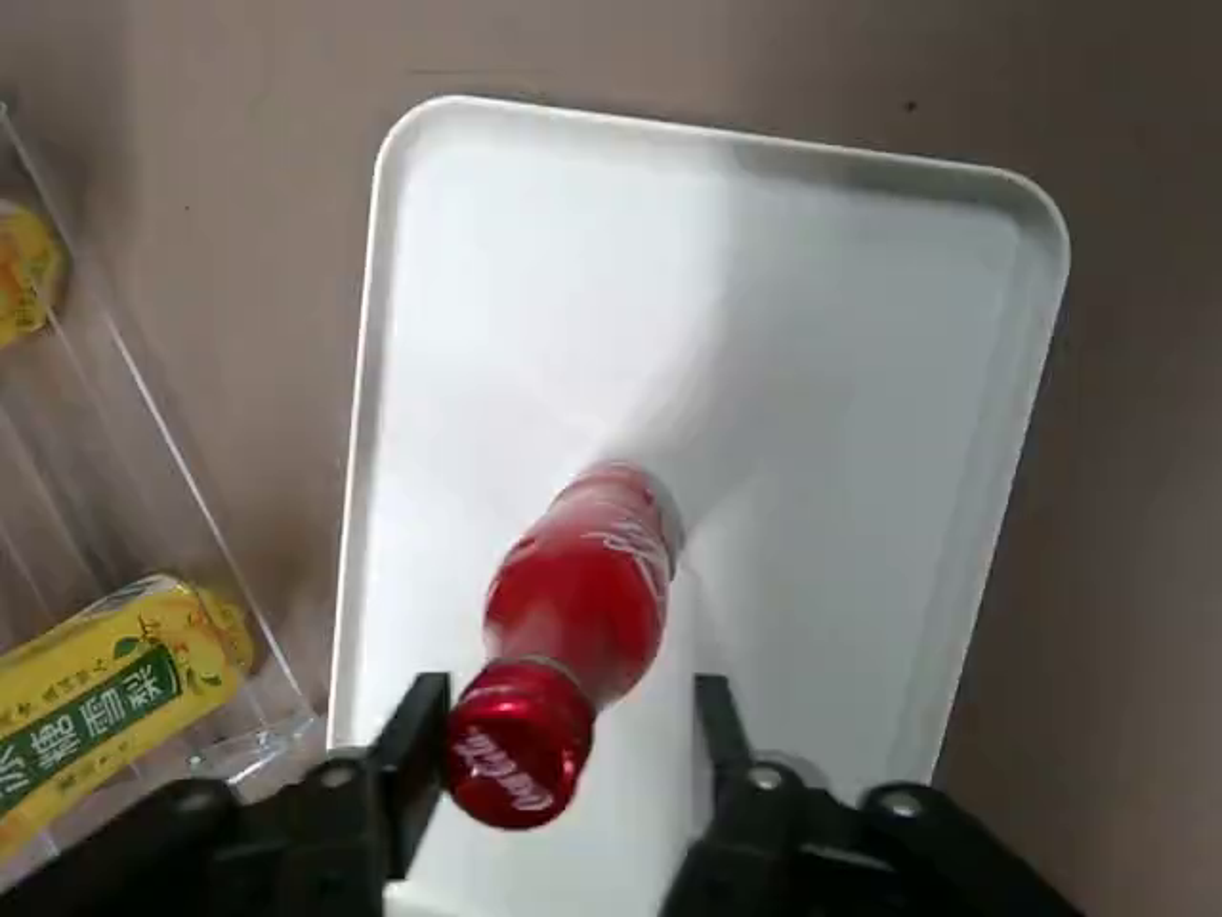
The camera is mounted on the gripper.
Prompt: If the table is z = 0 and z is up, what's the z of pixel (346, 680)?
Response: 0.0 cm

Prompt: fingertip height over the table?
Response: 16.6 cm

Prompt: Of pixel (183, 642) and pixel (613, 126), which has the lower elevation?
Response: Pixel (613, 126)

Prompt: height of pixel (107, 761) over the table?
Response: 9.0 cm

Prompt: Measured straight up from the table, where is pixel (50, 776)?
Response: 11.3 cm

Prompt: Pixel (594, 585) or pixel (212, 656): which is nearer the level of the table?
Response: Pixel (212, 656)

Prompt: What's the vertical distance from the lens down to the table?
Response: 30.9 cm

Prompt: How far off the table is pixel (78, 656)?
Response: 8.2 cm

